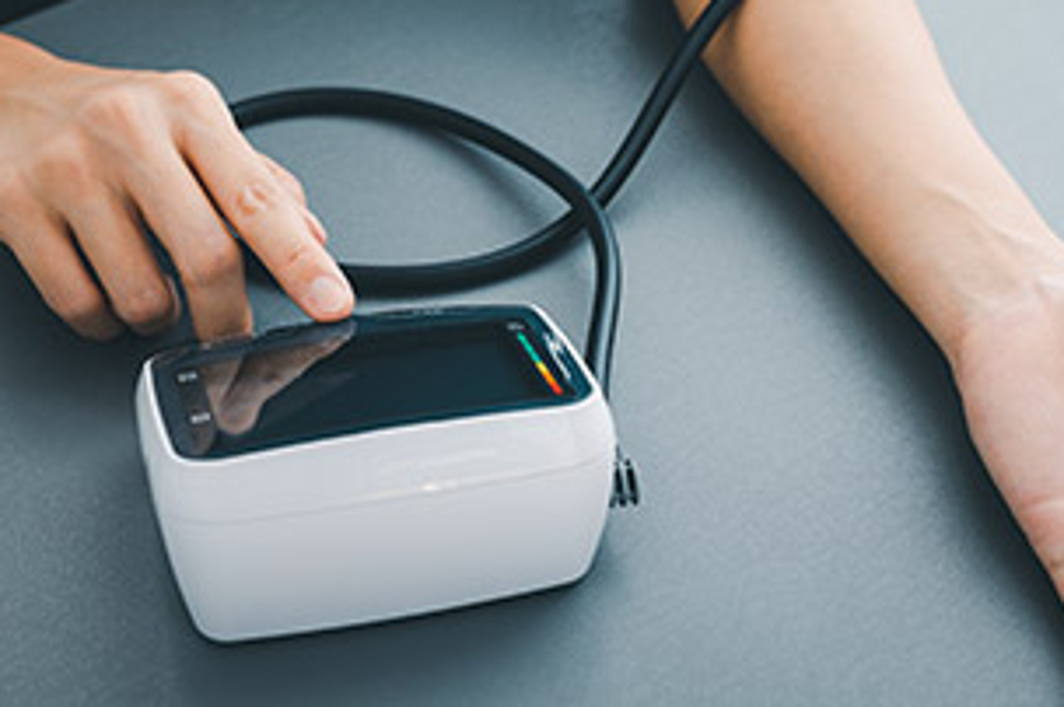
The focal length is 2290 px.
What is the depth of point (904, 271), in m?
0.726
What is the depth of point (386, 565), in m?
0.605
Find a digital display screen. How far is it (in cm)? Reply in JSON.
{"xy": [358, 383], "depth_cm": 63.3}
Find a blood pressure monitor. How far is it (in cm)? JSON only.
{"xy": [376, 467], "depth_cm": 60.0}
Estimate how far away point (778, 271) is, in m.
0.736
